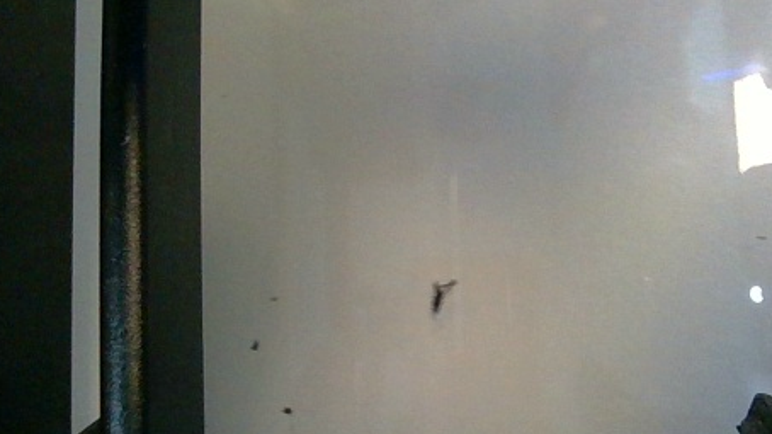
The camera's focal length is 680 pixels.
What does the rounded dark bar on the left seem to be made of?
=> It looks like dark painted or coated metal.
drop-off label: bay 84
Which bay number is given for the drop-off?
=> The drop-off is bay 84.
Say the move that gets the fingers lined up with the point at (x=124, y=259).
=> left: 42 mm / up: 29 mm
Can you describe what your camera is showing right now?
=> I see a smooth, pale grey surface with a few small dark specks scattered on it and a slightly larger dark bit near the middle. Dark vertical bars, one of them rounded and shiny, run down the left side. There are bright white patches at the right edge and a dark object in the bottom right corner.
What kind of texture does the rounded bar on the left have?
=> It has a slightly rough, speckled texture where the light catches it.
